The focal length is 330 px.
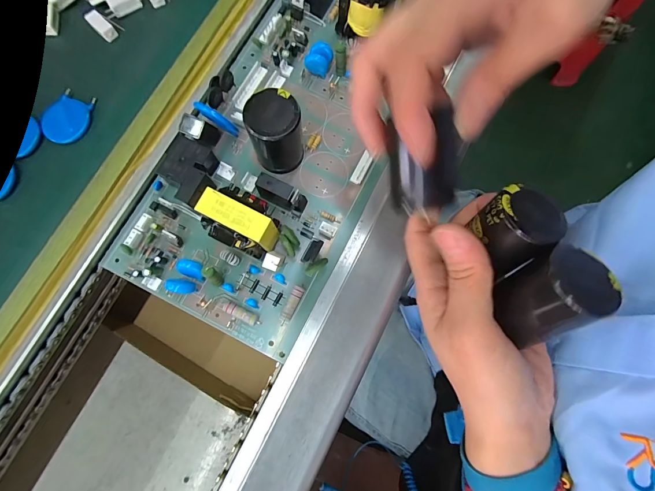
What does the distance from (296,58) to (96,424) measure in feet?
1.189

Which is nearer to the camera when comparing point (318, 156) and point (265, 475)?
point (265, 475)

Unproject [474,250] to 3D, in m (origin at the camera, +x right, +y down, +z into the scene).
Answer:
(0.070, 0.003, 0.157)

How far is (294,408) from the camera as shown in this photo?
20.2 centimetres

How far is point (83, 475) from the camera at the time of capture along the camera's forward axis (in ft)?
0.964

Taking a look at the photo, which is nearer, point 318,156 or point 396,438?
point 318,156

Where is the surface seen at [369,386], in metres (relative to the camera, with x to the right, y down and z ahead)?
(0.045, 0.150, 0.351)

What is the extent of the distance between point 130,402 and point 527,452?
316 millimetres

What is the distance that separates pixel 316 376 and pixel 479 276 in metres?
0.114

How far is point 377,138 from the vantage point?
6.74 inches

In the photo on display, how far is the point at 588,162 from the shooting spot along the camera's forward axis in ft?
3.729

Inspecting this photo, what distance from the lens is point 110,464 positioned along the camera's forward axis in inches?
11.62

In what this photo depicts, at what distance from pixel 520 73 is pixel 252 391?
0.311 metres

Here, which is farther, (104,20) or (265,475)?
(104,20)

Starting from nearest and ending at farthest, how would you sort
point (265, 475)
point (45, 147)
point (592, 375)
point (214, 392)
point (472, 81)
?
point (472, 81)
point (592, 375)
point (265, 475)
point (45, 147)
point (214, 392)

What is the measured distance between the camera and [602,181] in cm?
114.1

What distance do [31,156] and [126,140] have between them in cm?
7.1

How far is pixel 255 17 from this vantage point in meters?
0.267

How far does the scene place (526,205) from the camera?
0.511ft

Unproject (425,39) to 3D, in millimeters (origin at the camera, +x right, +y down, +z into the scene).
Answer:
(39, -82, 131)

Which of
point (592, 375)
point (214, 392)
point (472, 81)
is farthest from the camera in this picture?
point (214, 392)

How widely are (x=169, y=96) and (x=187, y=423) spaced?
0.915ft

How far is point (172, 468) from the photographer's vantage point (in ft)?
0.971
